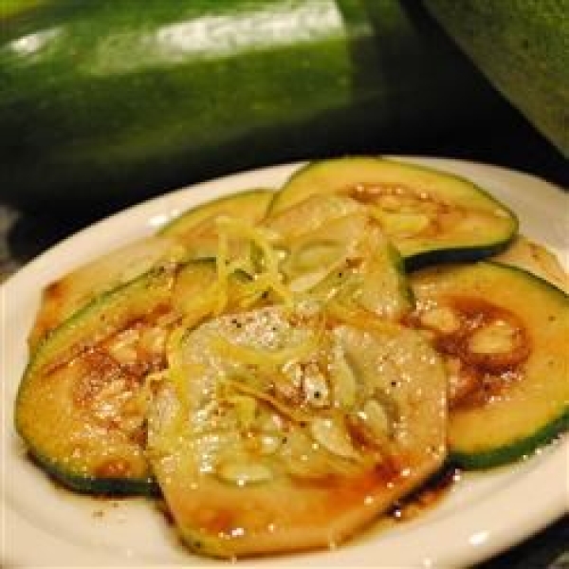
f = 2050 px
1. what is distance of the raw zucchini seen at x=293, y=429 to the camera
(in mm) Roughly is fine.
Approximately 407 mm.
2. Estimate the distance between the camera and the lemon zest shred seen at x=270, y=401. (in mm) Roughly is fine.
Roughly 410 mm.
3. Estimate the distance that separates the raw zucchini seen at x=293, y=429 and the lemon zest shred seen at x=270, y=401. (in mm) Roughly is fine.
The distance is about 8 mm.
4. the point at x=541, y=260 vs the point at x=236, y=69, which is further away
That would be the point at x=236, y=69.
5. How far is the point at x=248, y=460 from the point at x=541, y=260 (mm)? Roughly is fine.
That's roughly 99 mm.
